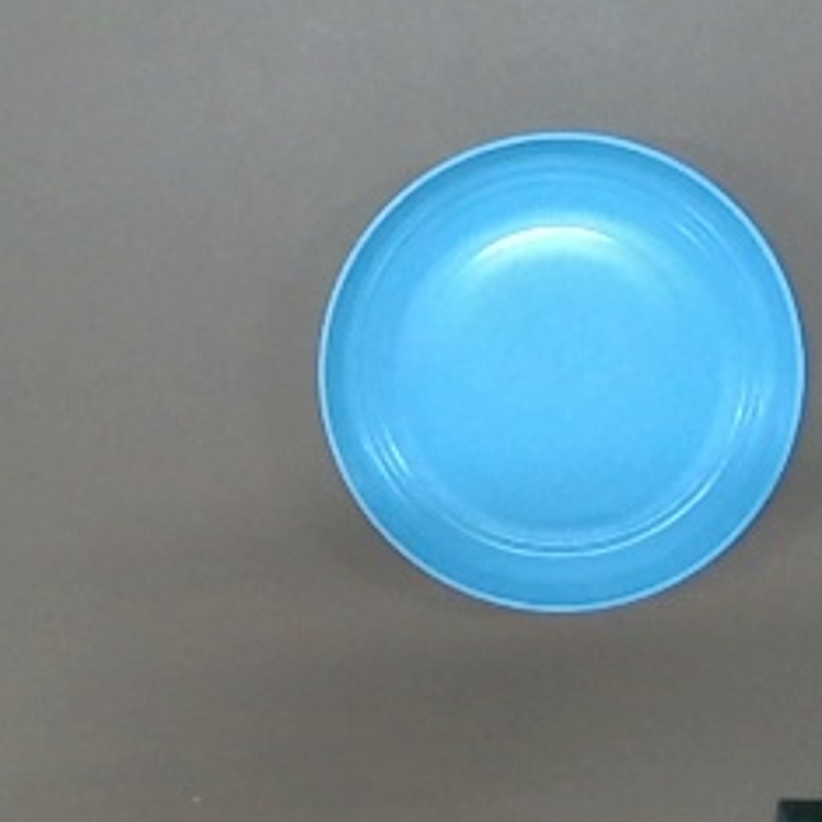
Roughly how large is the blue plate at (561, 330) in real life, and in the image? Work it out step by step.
Physical size ≈ 19.7 cm
Edge pixels: (320, 372), (802, 372)
Apparent size = 802 - 320 = 482 px
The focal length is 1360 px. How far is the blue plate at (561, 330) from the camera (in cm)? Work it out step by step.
Distance from the camera = focal length × physical size / apparent size = 1360 × 19.7 / 482 = 55.6 cm
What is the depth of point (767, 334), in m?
0.555
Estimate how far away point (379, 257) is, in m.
0.559
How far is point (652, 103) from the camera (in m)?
0.567
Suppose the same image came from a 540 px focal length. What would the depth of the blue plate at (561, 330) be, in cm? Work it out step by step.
Distance from the camera = focal length × physical size / apparent size = 540 × 19.7 / 482 = 22.1 cm
